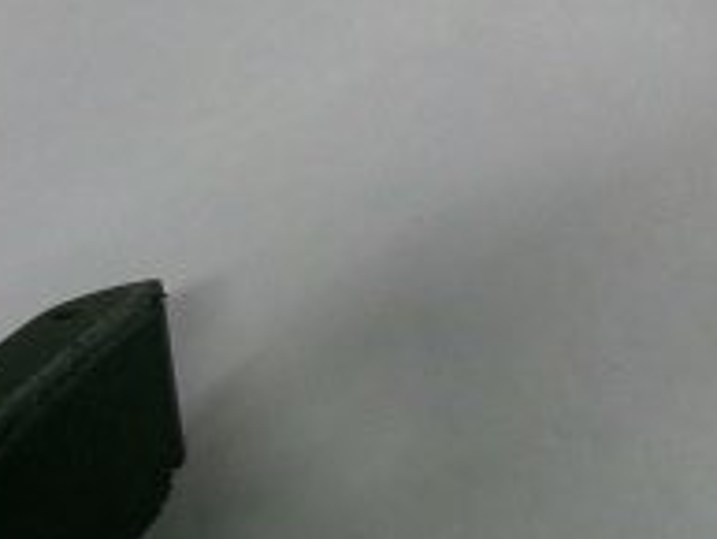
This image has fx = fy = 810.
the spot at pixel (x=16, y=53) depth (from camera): 139mm
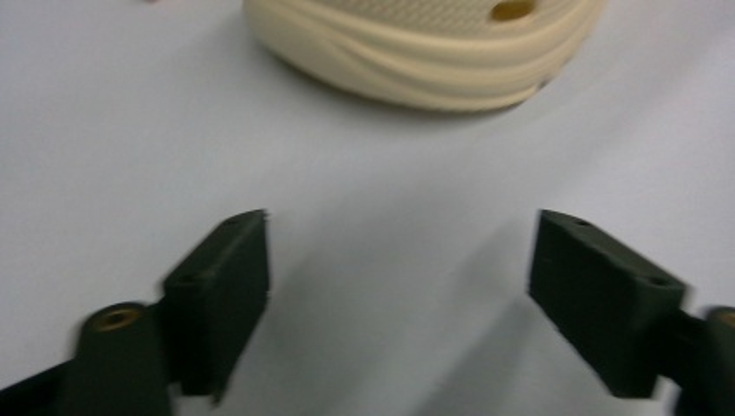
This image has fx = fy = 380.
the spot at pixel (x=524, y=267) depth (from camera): 118mm
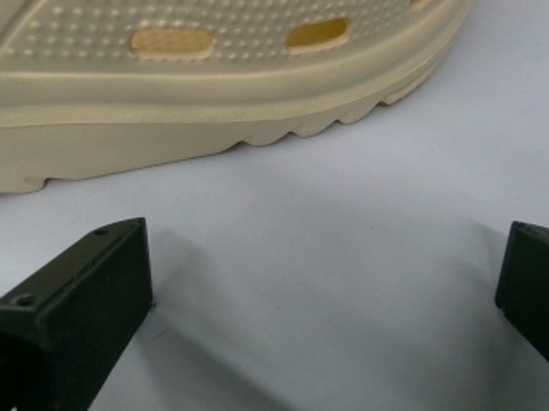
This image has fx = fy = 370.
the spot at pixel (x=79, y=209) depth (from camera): 135mm
